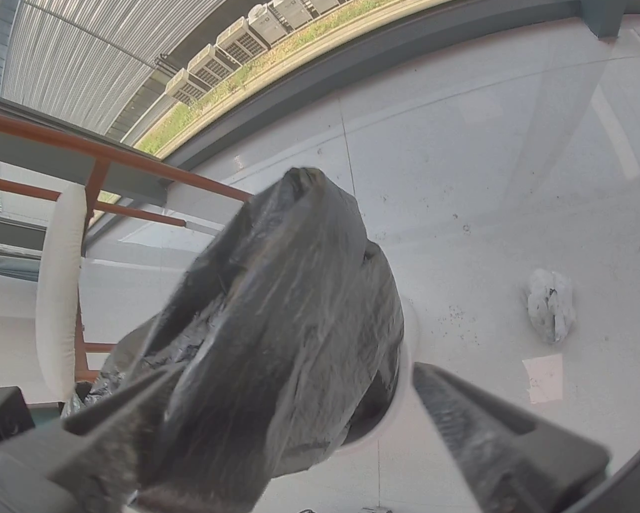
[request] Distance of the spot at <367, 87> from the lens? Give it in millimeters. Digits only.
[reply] 543
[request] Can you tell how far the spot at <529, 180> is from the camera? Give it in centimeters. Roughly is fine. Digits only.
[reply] 37
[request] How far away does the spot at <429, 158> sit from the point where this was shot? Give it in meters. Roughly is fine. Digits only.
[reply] 0.46
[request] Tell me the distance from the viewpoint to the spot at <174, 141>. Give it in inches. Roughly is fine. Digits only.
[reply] 33
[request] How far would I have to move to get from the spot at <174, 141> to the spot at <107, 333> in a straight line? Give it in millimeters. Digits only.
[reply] 1146
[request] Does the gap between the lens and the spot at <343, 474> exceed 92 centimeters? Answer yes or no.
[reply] No
